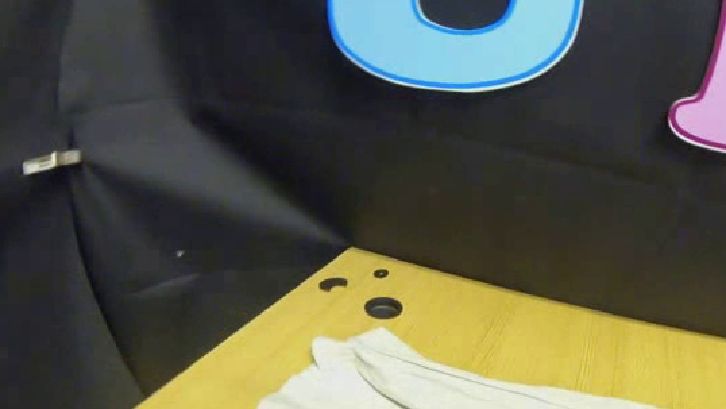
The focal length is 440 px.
> is the camera less than 500 millimeters away from the surface at (141,294)
Answer yes or no.
no
> What's the camera depth reading for the surface at (412,255) (mm)? Digits only.
668
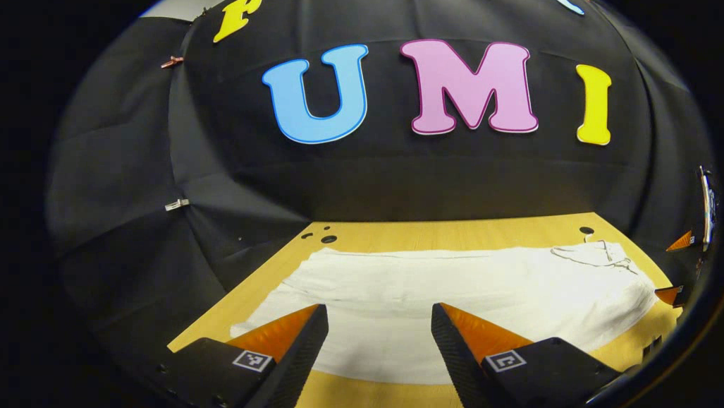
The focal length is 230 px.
> is the camera less than 910 millimeters away from the surface at (440,214)
Answer yes or no.
yes
> What's the camera depth reading for the surface at (363,148) (mm)? Digits only.
594
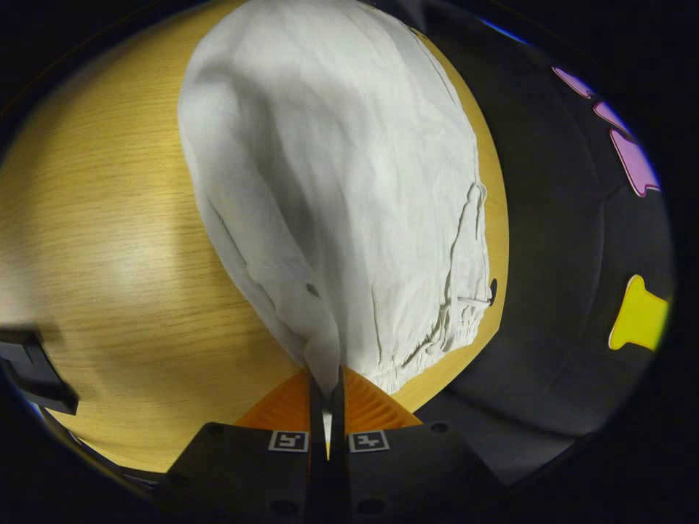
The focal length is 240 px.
> is the camera less than 60 millimeters away from the surface at (384,403)
Answer yes or no.
no
> What's the camera depth reading for the surface at (240,284) (mm)? Digits only.
100
